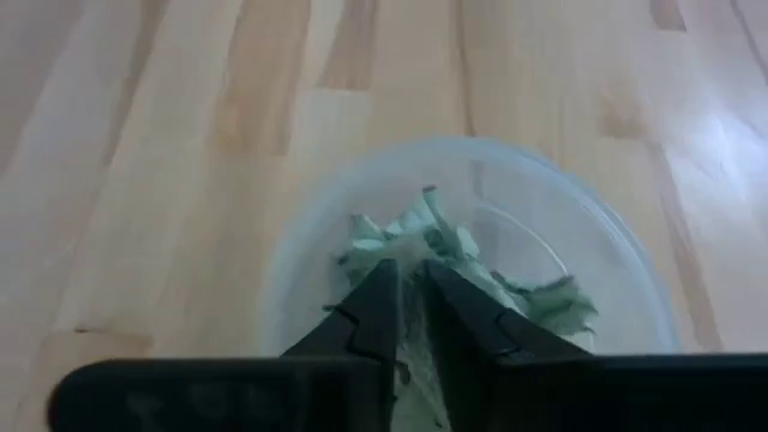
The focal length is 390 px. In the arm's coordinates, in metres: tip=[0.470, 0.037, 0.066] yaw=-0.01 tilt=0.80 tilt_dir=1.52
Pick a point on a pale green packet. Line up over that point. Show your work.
Pale green packet: pixel (413, 353)
Spot straight below the gripper: (398, 326)
Gap right in the image ≈ -0.002 m
Gap up in the image ≈ -0.019 m
Image right, in the arm's axes = (cos(yaw), sin(yaw)) = (cos(-0.01), sin(-0.01)) = (1.000, -0.010)
Image up, in the arm's axes = (-sin(yaw), cos(yaw)) = (0.010, 1.000)
Move = gap right × image right + gap up × image up = -0.002 × (1.000, -0.010) + (-0.019) × (0.010, 1.000) = (-0.002, -0.019) m
Target = tip + move = (0.470, 0.037) + (-0.002, -0.019) = (0.468, 0.018) m
Length of the move = √((-0.002)² + (-0.019)²) = 0.019 m
Lined up already (within 0.02 m)? 0.019 < 0.02, so yes
